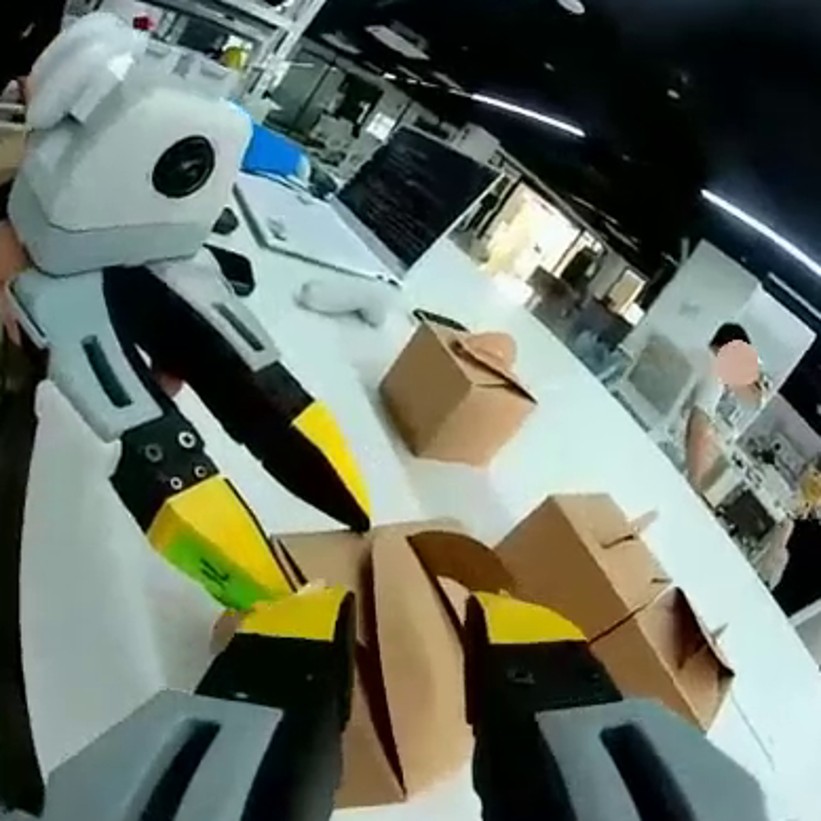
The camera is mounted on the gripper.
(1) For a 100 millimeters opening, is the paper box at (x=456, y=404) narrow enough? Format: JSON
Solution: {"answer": false}
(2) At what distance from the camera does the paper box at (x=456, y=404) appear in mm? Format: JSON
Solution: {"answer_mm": 348}
